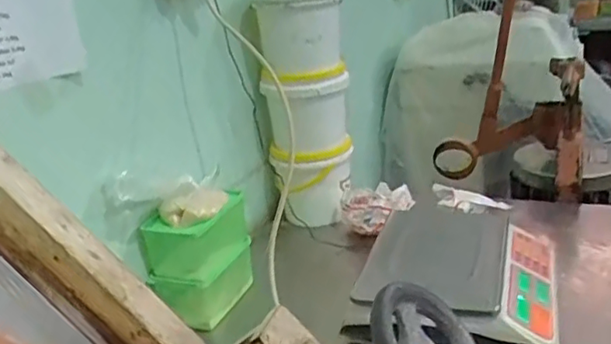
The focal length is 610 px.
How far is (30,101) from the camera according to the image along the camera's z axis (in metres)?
0.875

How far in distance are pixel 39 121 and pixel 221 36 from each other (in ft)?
1.411

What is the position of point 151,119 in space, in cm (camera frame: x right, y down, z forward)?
(-28.0, -9.5, 110.6)

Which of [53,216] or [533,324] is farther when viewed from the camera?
[533,324]

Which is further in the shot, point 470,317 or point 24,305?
point 470,317

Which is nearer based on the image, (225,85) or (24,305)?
(24,305)

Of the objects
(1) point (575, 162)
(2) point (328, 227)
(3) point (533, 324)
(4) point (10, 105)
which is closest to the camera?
(4) point (10, 105)

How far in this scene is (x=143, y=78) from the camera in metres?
1.084

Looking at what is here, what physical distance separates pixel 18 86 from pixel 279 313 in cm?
54.4

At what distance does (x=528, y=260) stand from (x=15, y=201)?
2.724 feet

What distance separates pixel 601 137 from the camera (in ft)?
6.632

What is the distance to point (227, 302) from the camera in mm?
1149

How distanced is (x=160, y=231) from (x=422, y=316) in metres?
0.651

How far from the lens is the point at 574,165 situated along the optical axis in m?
1.580

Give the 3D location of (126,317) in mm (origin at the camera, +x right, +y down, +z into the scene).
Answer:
(-167, 137, 573)

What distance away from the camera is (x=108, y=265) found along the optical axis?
1.910ft

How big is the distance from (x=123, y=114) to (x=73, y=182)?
0.151 m

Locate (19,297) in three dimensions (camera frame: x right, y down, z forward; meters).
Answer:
(-0.274, 0.120, 0.588)

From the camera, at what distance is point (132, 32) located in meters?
1.027

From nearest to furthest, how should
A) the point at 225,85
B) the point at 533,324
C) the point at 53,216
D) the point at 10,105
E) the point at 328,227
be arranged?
the point at 53,216, the point at 10,105, the point at 533,324, the point at 225,85, the point at 328,227

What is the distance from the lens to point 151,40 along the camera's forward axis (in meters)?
1.085

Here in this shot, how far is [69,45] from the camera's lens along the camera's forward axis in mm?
923

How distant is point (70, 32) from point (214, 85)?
391 millimetres
